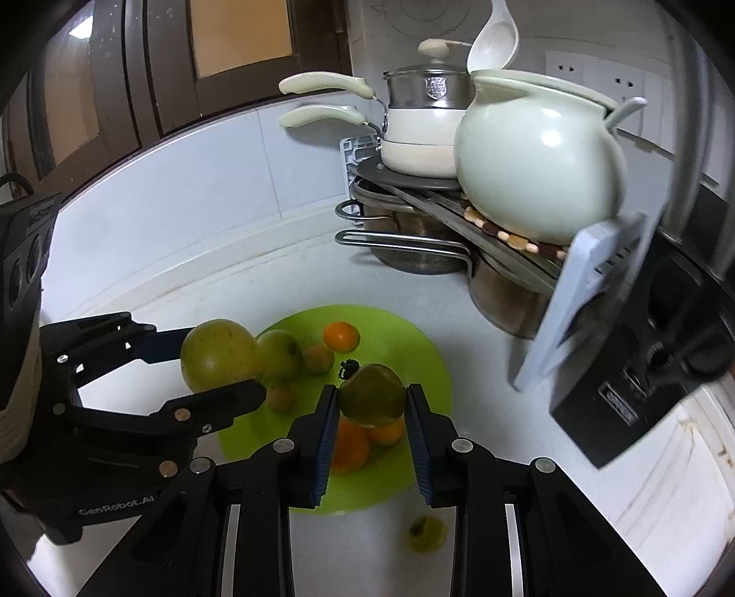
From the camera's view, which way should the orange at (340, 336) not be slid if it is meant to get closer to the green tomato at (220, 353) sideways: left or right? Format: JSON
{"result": "right"}
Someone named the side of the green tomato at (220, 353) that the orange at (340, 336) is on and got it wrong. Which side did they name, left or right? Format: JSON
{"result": "left"}
